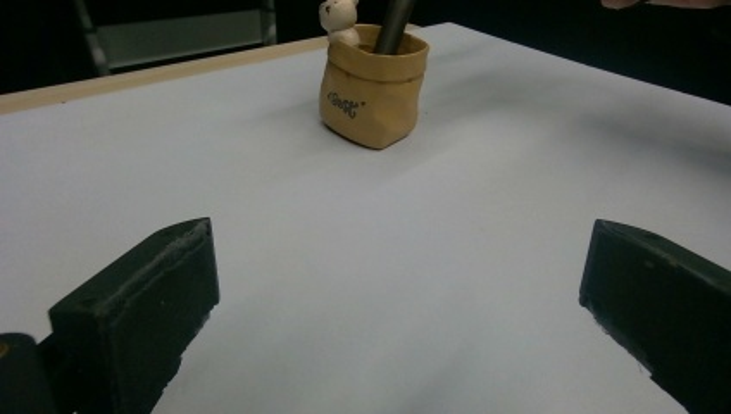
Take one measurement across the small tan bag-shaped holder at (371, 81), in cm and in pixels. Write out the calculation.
Actual span ~ 7.5 cm
Edge pixels: (324, 77), (417, 95)
Span in the image = sqrt((417 - 324)**2 + (95 - 77)**2) = 95 px
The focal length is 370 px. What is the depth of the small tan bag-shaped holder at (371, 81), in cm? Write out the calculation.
Distance = focal length * actual span / span in the image = 370 * 7.5 / 95 = 29.2 cm
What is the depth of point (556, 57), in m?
0.567
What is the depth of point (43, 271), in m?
0.185
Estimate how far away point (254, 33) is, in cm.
180.3
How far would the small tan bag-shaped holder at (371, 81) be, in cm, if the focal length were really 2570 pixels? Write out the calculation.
Distance = focal length * actual span / span in the image = 2570 * 7.5 / 95 = 202.9 cm
